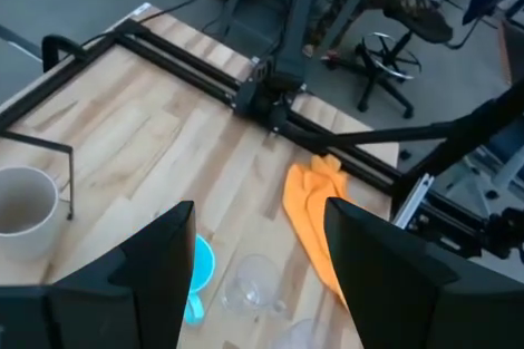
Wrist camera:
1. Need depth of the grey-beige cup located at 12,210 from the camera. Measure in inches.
17.4 in
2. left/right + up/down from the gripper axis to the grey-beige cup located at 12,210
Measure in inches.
left 10.8 in, down 6.4 in
